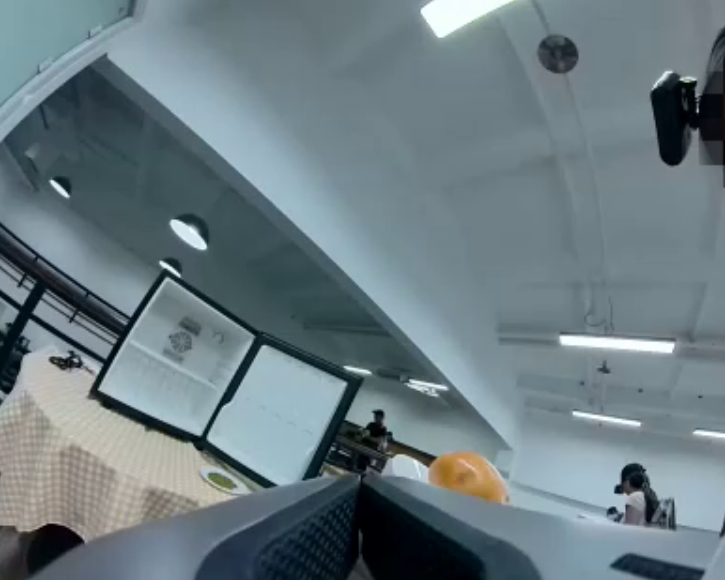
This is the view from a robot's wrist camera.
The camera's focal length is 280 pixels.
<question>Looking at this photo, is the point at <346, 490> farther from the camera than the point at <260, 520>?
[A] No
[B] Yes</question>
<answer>B</answer>
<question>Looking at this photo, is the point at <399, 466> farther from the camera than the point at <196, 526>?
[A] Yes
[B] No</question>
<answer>A</answer>
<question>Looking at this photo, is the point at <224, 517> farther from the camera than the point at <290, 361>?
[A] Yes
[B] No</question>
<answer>B</answer>
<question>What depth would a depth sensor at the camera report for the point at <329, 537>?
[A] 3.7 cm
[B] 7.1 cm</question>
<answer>B</answer>
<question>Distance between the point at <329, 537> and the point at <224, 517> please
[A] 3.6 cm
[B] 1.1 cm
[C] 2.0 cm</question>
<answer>A</answer>
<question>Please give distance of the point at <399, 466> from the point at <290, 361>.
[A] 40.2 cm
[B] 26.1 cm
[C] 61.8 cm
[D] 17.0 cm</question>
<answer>A</answer>
